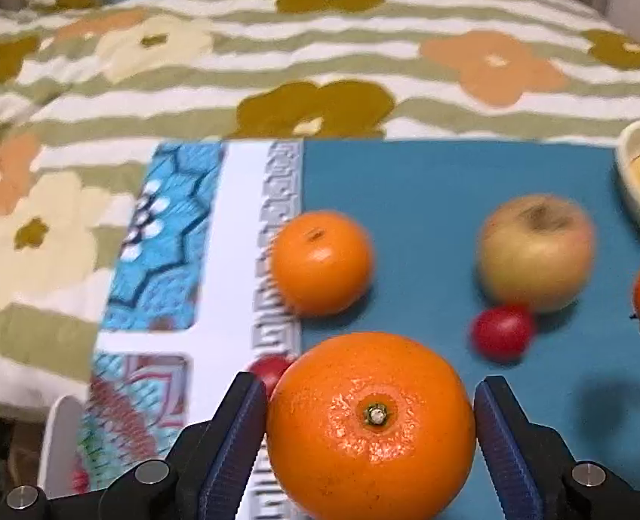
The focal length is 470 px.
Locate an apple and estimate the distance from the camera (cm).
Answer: (536, 253), 22.9 cm
